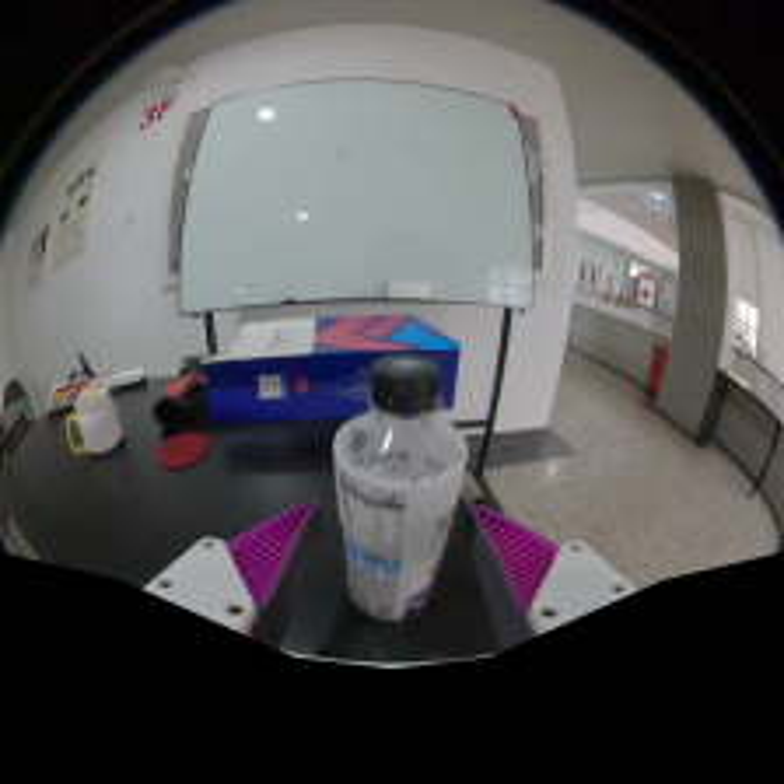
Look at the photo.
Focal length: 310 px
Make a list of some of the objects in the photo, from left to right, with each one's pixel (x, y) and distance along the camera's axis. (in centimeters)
red round coaster: [187, 449], 35.9 cm
blue cardboard box: [299, 369], 44.4 cm
glass whiteboard: [334, 190], 78.4 cm
clear plastic bottle: [400, 467], 12.9 cm

